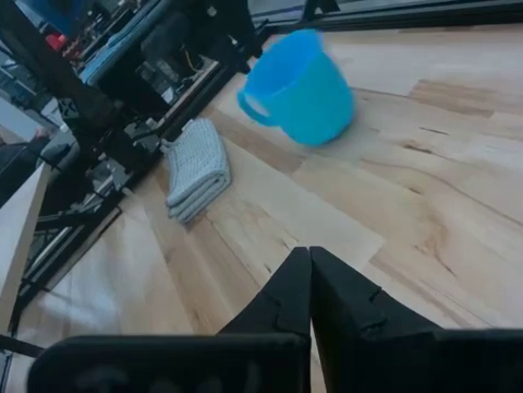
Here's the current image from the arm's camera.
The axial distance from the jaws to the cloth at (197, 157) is 16.6 in.
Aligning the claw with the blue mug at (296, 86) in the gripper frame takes 0.5 in right and 1.5 in up.
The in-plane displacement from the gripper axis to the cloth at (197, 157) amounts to 4.8 in left and 2.9 in down.
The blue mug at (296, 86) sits 13.0 in from the camera.
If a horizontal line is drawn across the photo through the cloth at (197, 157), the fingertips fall below it.
